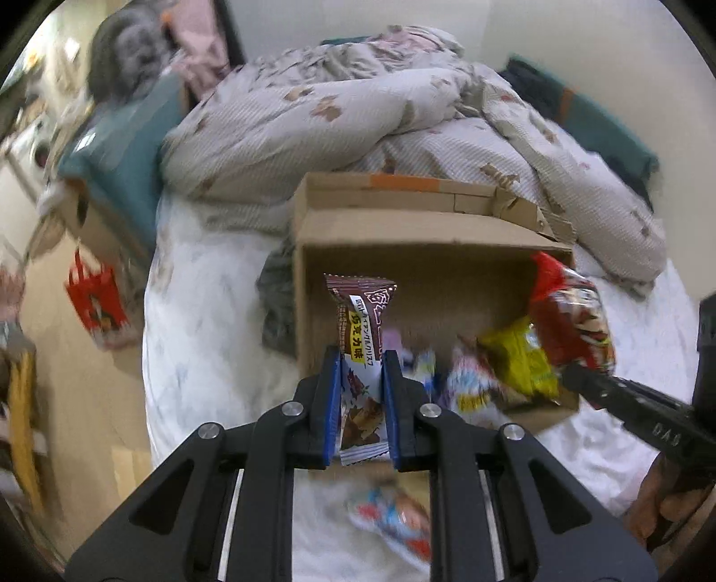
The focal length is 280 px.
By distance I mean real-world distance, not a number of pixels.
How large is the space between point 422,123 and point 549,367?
430 mm

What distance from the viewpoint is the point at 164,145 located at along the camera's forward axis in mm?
359

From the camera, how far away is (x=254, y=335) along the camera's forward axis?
0.314 metres

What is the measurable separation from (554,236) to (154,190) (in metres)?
0.633

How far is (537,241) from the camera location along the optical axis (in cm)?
23.5

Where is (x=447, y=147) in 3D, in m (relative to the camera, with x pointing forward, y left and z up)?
(0.425, -0.155, 0.246)

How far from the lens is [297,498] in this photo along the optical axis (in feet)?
0.718

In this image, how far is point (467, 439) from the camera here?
60 mm

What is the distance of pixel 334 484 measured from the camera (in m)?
0.232

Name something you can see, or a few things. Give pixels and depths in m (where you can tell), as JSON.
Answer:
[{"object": "brown chocolate wafer packet", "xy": [361, 340], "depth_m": 0.107}, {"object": "cardboard box", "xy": [403, 220]}]

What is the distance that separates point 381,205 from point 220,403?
32.2 centimetres

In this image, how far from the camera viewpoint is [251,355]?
302mm

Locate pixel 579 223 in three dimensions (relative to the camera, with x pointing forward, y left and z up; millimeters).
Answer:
(373, -399, 116)

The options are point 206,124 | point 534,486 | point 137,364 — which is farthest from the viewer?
point 137,364

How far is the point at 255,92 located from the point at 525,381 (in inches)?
24.49

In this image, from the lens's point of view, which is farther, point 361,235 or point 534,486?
point 361,235

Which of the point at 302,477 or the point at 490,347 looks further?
the point at 490,347

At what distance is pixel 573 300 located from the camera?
14.0cm
